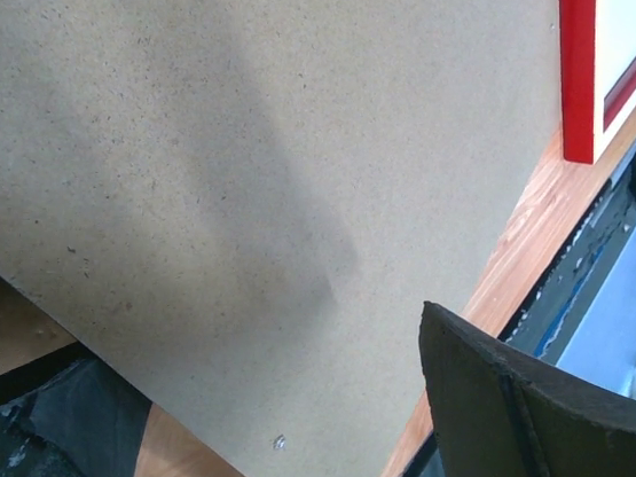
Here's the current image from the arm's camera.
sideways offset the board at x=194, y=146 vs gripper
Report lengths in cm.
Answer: Left by 2.2 cm.
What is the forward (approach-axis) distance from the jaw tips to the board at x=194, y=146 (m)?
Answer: ~0.012 m.
